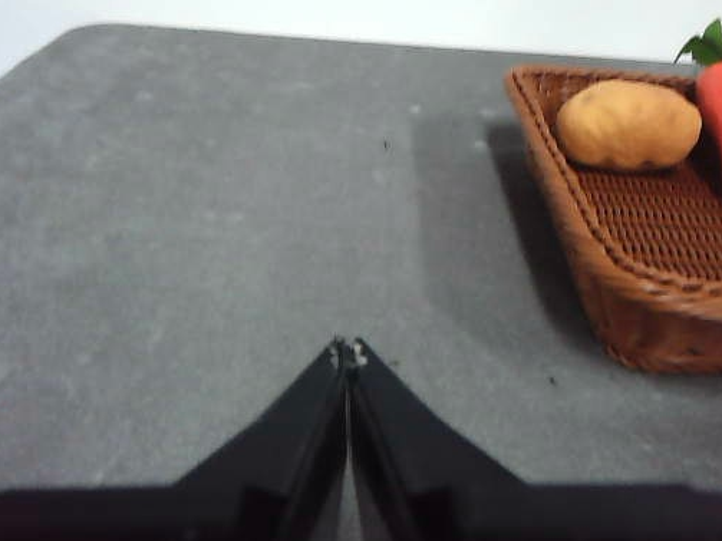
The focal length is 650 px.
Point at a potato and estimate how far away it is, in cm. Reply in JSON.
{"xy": [619, 124], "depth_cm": 42.8}
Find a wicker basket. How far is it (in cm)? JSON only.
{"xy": [686, 289], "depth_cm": 25.7}
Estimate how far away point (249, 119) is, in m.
0.528
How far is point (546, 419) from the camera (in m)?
0.281
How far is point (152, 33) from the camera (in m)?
0.710
